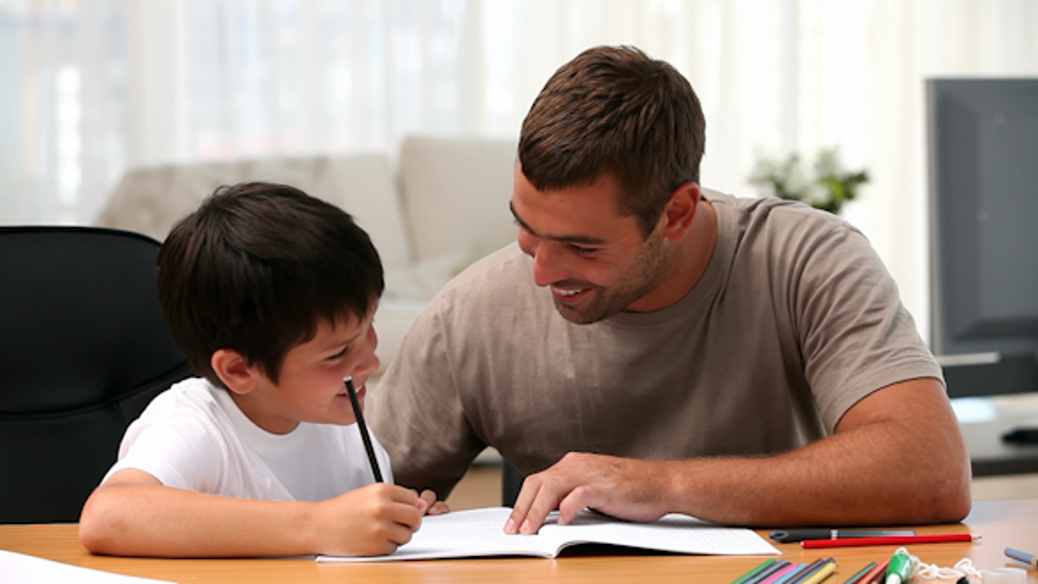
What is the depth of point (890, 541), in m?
2.04
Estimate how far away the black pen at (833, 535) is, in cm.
204.4
